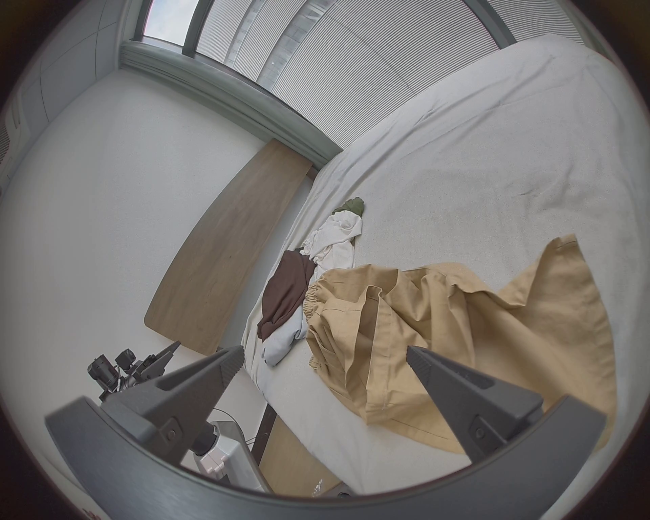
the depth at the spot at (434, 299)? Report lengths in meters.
approx. 0.175 meters

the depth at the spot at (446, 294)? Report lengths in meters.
approx. 0.168 meters

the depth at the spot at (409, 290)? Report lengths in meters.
approx. 0.217 meters

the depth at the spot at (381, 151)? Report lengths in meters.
approx. 0.607 meters

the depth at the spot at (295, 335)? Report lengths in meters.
approx. 0.415 meters

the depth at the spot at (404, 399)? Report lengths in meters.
approx. 0.136 meters

